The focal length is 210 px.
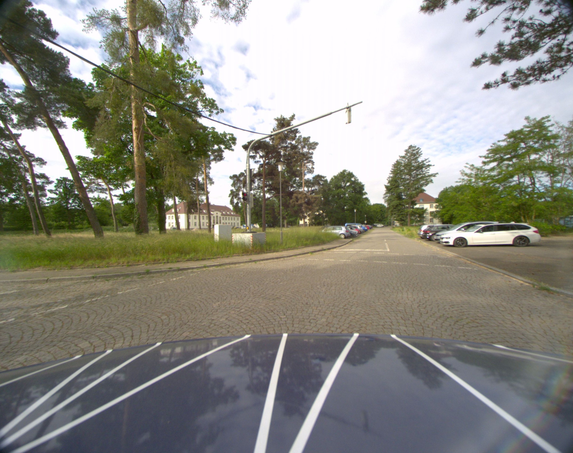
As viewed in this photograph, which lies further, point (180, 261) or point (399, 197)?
point (399, 197)

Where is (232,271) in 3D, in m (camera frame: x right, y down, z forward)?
(-2.14, 1.76, 8.22)

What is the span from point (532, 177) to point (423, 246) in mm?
9557

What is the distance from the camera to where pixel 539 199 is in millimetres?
18732

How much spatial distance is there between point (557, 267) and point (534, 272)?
1377mm

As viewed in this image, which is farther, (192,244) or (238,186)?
(238,186)

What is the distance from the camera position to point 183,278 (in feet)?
23.9

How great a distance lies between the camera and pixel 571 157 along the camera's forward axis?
17.0 m

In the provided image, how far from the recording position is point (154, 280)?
7.30m

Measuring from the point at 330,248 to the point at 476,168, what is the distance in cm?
1867

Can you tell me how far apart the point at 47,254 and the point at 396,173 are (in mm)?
86361

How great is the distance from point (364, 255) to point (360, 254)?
61 centimetres

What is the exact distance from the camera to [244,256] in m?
10.9

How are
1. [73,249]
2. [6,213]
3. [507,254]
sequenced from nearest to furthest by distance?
[73,249], [507,254], [6,213]

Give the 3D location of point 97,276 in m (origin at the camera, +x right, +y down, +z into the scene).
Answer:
(-6.75, 1.77, 7.44)

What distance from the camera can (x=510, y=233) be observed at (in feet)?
41.5

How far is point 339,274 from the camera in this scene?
7489 mm

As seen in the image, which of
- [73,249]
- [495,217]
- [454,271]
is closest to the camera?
[454,271]

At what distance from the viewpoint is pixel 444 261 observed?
10.1 metres

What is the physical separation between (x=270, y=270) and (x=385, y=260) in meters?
5.71

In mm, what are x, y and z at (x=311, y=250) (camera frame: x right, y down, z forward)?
(1701, 1638, 14292)

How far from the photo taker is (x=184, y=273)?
315 inches

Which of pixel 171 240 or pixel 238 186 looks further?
pixel 238 186
